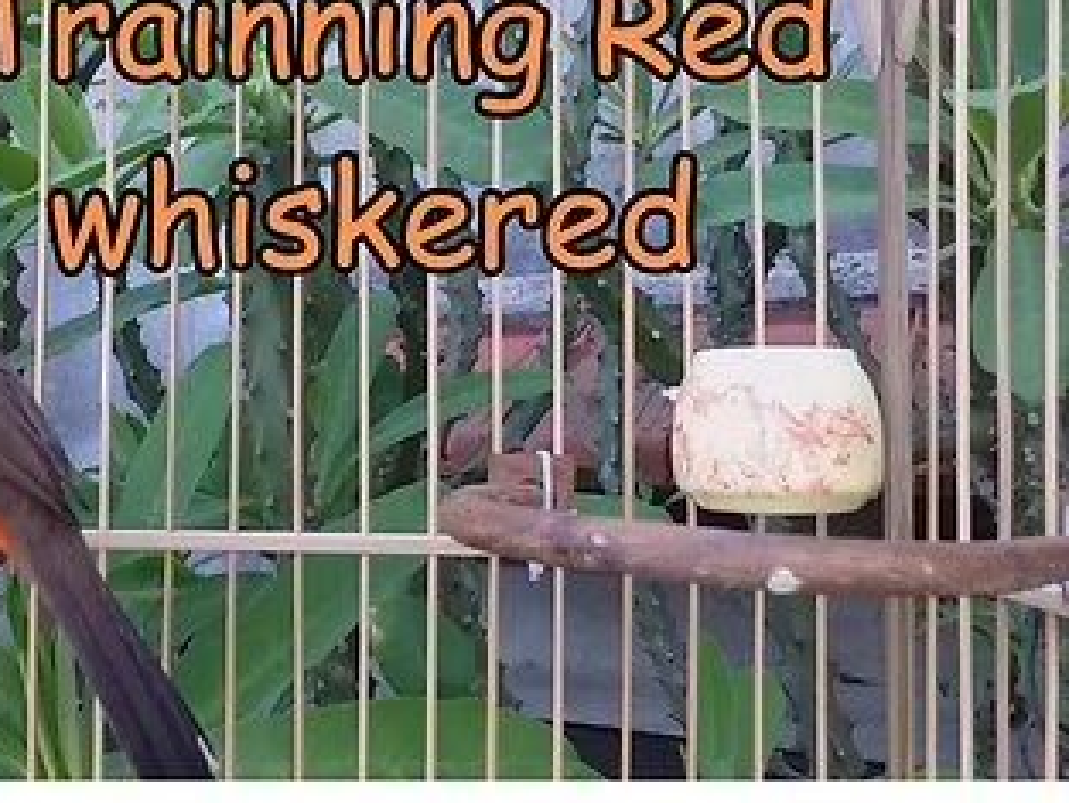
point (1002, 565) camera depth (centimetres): 48.4
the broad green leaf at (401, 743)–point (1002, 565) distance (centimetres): 21.7
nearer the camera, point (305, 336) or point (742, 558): point (742, 558)
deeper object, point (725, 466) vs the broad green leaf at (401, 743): broad green leaf at (401, 743)
